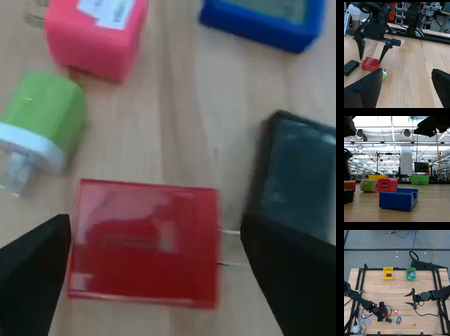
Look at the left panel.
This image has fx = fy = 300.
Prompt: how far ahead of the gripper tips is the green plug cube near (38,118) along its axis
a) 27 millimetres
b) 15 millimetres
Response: a

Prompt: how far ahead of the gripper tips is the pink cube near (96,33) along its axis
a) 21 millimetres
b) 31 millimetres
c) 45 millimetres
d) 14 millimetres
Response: c

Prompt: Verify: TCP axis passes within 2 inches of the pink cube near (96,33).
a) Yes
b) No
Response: b

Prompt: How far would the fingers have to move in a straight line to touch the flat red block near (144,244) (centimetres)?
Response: 1.1 centimetres

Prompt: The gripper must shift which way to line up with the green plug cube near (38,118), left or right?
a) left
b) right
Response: a

